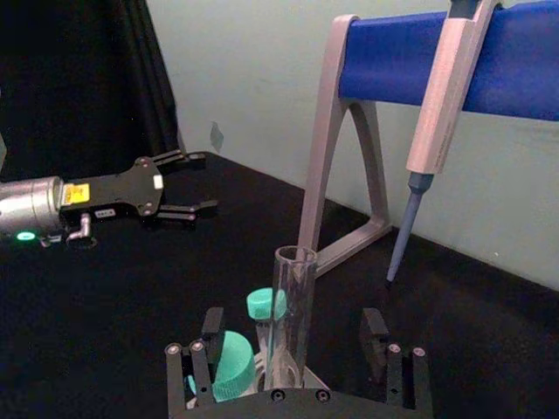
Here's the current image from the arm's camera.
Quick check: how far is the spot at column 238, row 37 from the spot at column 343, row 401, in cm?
64 centimeters
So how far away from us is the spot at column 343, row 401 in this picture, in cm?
10 centimeters
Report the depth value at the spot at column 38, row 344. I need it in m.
0.35 meters
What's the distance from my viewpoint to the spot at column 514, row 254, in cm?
38 centimeters
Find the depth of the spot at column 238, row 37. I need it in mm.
617 millimeters
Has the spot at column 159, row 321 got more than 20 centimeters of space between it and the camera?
yes
